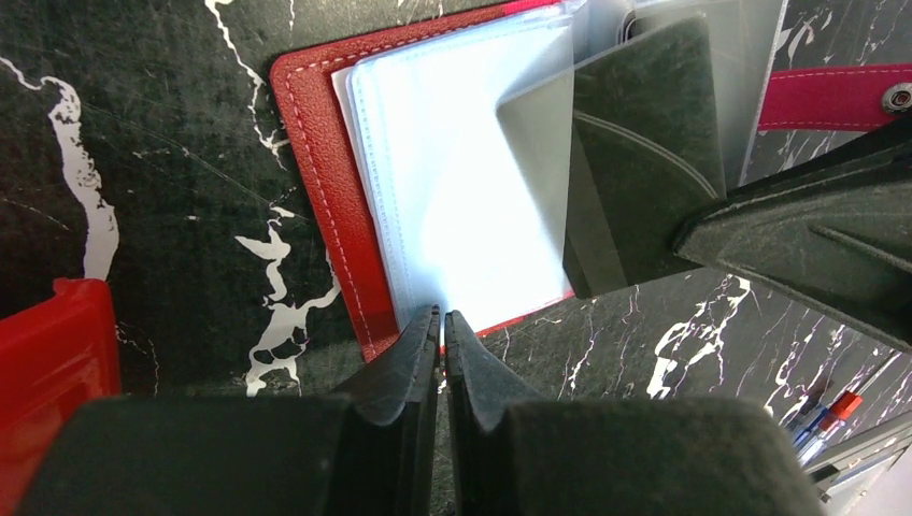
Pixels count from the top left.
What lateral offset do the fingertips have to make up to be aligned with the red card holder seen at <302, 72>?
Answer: 3.0 centimeters left
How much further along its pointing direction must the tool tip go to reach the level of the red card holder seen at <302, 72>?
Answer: about 1.7 centimeters
